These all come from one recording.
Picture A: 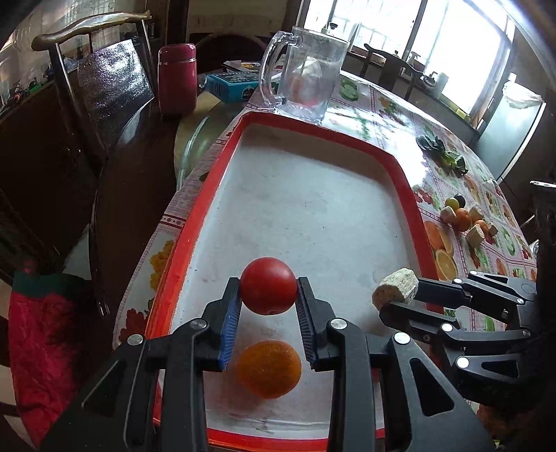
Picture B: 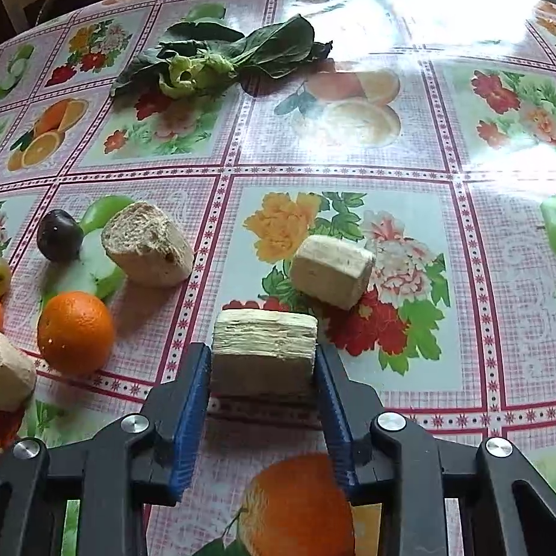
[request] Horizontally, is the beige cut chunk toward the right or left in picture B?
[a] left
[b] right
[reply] a
